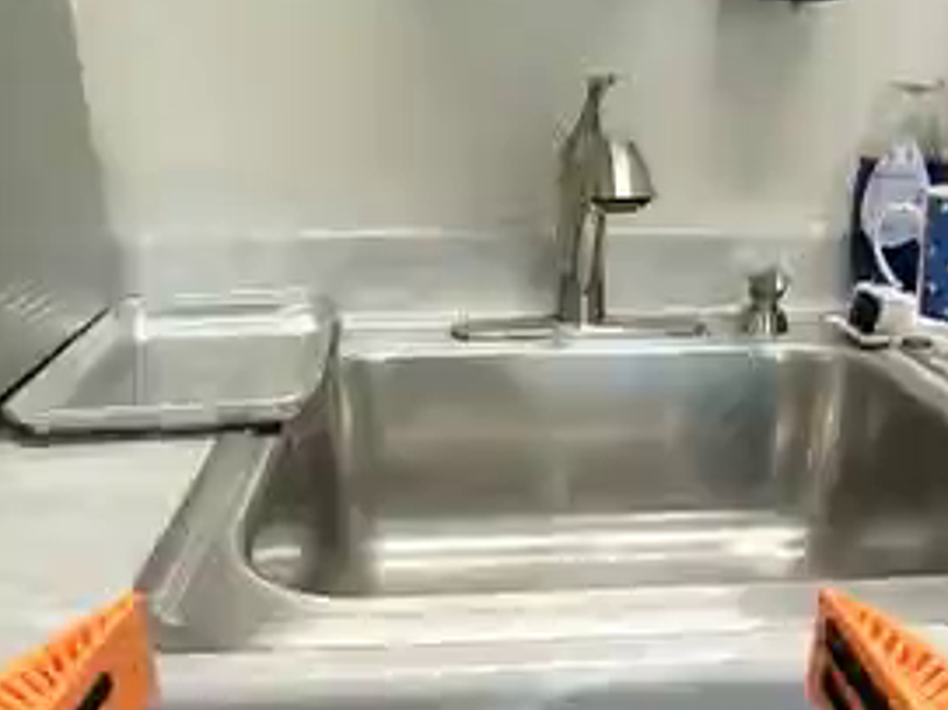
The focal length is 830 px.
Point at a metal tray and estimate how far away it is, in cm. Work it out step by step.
Location: (166, 365)
Endpoints: (45, 369), (328, 359)
Size in pixels = sqrt((328 - 45)**2 + (369 - 359)**2) = 283 px
Real size ~ 23.8 cm
Distance from the camera = focal length * real size / size in pixels = 830 * 23.8 / 283 = 69.8 cm
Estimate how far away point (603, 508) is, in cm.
86.7
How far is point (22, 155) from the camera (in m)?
0.68
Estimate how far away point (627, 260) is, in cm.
92.5
